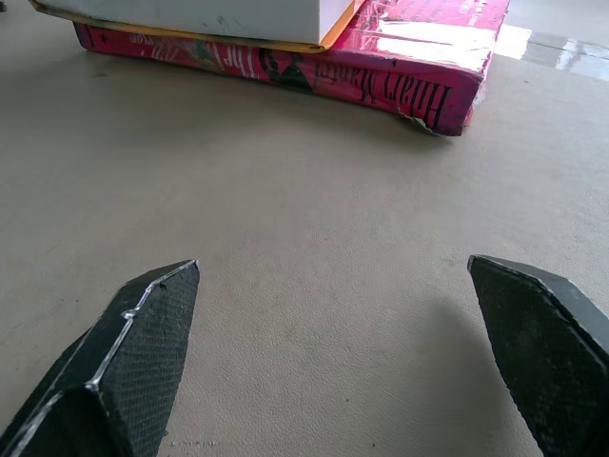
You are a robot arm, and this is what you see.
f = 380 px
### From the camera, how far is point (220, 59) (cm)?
20.0 centimeters

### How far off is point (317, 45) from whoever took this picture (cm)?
16.2 centimeters

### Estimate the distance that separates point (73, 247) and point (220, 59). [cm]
12.7 centimeters

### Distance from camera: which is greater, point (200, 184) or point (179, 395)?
Point (200, 184)

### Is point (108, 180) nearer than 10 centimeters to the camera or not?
No

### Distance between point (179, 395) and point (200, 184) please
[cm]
8.0 centimeters

